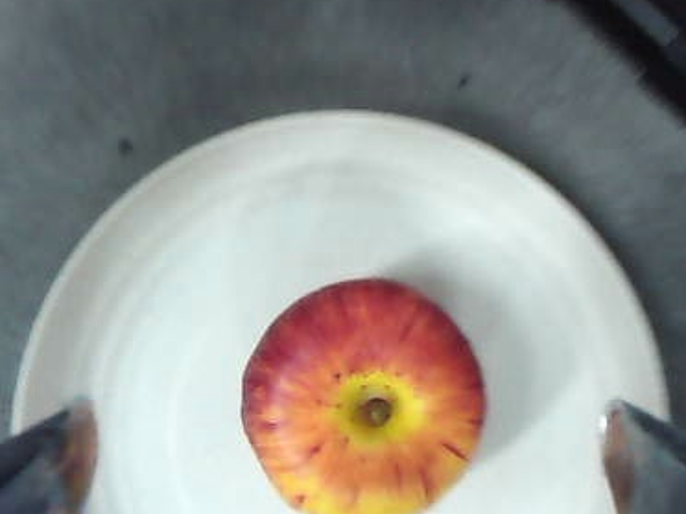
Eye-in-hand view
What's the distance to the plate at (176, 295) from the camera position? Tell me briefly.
The z-distance from the camera to the plate at (176, 295) is 27.6 cm.
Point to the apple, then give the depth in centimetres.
(362, 402), 21.4 cm
